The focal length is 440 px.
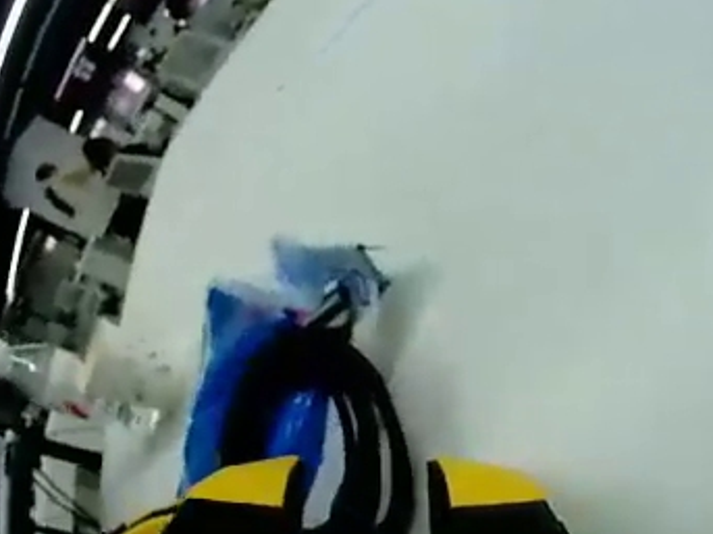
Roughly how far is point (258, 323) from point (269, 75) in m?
0.434

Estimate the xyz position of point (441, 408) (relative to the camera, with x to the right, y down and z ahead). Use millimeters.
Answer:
(30, 50, 149)

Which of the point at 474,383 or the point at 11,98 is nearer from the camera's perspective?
the point at 474,383

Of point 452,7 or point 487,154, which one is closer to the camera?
point 487,154

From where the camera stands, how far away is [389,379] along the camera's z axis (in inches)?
6.88

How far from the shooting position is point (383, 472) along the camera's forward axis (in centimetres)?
14.7

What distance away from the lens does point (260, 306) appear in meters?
0.214

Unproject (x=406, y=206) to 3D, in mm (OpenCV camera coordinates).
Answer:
(24, -29, 208)

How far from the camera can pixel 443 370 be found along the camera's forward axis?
0.156m

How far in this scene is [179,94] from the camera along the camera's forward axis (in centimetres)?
306.7

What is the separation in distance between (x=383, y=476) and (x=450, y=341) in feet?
0.182

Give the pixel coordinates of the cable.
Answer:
(366,451)

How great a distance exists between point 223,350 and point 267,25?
2.422 ft

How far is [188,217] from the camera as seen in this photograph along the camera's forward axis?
56.2 centimetres

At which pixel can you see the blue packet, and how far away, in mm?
(235,356), 213 mm

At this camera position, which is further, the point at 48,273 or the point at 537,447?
the point at 48,273

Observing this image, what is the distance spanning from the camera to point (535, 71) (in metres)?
0.173

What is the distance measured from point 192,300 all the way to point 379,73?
27.4 cm

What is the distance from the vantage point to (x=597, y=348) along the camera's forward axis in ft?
0.372
